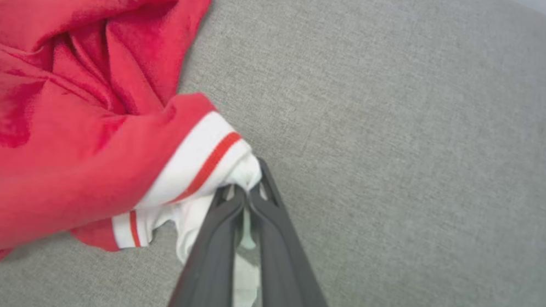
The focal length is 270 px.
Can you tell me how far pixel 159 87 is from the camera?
18.2 cm

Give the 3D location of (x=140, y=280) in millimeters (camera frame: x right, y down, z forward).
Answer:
(-83, 81, 160)

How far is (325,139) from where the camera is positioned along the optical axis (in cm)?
19.1

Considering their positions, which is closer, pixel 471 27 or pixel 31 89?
pixel 31 89

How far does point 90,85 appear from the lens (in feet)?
0.536

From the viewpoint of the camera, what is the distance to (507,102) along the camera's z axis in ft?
0.726

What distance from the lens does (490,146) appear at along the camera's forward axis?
0.208 m

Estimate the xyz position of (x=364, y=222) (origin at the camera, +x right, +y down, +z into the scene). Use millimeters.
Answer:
(59, 45, 181)

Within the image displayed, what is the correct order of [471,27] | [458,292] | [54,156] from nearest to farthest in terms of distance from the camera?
[54,156], [458,292], [471,27]

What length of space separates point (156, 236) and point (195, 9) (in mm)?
170

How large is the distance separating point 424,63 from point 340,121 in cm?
9.0

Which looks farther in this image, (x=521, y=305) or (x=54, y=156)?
(x=521, y=305)

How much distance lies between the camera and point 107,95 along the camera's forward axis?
0.165 m

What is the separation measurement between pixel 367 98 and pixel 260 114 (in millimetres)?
80

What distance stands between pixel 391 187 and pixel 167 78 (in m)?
0.174

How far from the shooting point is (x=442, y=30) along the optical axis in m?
0.235

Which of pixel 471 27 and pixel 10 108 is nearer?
pixel 10 108

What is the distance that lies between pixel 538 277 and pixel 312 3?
258 mm

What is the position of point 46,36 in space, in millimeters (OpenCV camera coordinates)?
(-148, -77, 156)

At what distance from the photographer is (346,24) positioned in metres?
0.222

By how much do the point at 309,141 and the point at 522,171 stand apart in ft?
0.521

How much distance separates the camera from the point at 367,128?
197mm

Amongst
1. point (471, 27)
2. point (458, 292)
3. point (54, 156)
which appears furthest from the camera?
point (471, 27)
